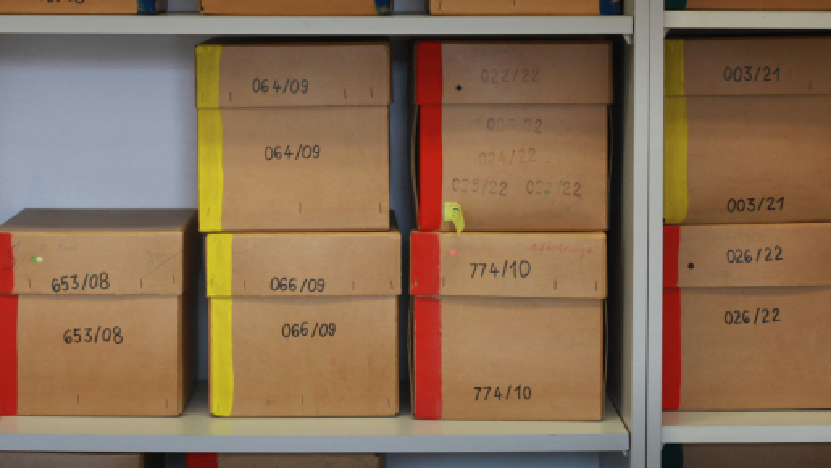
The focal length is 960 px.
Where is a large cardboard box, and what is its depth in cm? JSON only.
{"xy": [513, 134], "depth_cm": 133.4}
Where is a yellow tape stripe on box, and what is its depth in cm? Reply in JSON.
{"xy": [675, 136], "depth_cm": 133.9}
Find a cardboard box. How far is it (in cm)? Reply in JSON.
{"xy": [292, 73], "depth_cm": 132.9}
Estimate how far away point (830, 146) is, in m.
1.343
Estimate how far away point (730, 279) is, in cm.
134.8
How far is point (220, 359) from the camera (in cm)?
137.1
